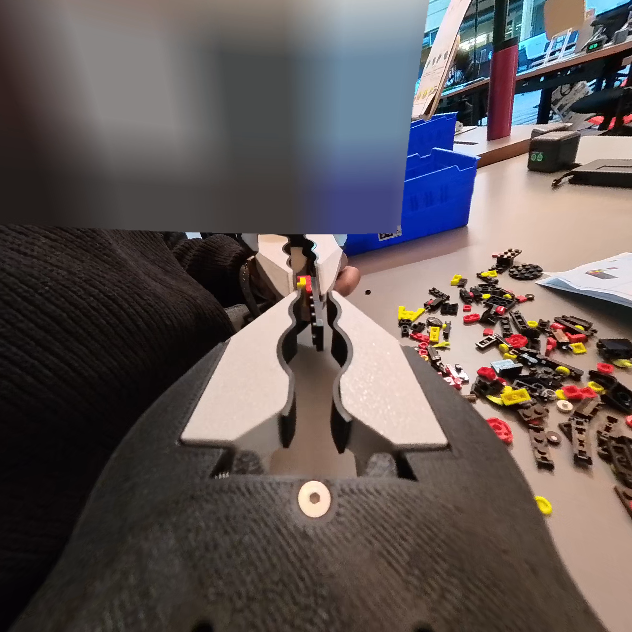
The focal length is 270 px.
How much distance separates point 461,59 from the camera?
12.556 ft

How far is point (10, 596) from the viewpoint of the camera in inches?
4.80

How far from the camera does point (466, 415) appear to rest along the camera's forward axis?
0.230ft

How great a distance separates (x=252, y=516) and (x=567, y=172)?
2.464 ft

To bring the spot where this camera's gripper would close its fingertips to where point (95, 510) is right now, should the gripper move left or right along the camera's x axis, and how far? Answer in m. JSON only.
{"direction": "left", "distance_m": 0.043}

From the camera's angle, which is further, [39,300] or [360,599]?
[39,300]

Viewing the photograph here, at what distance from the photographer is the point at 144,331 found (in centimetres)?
18.6

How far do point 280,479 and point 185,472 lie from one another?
0.022 m

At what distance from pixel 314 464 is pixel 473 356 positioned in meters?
0.169

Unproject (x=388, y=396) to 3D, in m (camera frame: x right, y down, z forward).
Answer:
(0.020, 0.023, 0.075)

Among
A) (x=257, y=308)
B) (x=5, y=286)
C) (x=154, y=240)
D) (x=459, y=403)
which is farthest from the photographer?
(x=257, y=308)

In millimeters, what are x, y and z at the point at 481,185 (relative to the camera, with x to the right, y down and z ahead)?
(369, -292, 592)

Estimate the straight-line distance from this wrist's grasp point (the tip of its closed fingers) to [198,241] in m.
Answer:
0.264

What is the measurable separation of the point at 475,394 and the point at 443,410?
171 millimetres

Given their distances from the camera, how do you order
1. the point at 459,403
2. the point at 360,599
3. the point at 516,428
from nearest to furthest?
the point at 360,599, the point at 459,403, the point at 516,428

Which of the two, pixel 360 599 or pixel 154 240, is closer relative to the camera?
pixel 360 599

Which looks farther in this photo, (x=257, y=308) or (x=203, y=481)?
(x=257, y=308)

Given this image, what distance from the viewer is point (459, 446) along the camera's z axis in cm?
6.3

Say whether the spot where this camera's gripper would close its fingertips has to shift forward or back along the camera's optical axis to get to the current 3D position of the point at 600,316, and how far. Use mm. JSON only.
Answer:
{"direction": "forward", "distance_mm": 84}

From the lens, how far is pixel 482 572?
1.63 inches

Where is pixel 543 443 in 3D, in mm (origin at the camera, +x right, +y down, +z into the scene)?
(147, 82, 171)

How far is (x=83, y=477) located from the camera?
148mm

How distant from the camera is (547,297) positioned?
274mm

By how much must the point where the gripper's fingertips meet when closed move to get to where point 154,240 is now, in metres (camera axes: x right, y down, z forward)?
(-0.160, -0.060, 0.110)

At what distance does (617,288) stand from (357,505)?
0.313m

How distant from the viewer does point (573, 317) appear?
236mm

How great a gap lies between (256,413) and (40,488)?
14.5 cm
